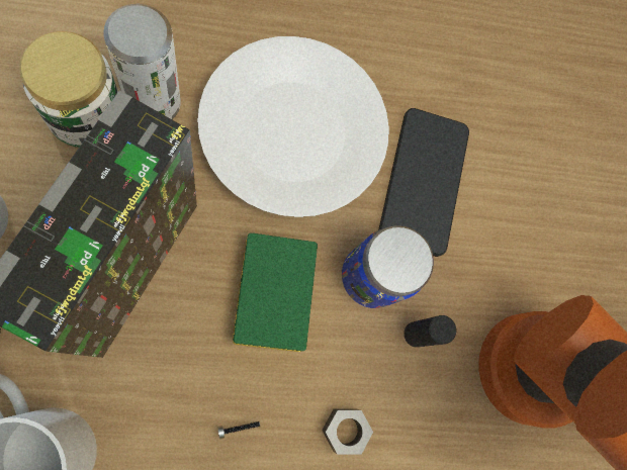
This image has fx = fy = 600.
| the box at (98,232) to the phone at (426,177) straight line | 36.0 cm |
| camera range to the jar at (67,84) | 49.5 cm |
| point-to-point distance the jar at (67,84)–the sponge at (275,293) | 25.0 cm |
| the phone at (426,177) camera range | 62.7 cm |
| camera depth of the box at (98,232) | 37.6 cm |
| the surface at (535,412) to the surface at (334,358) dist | 19.5 cm |
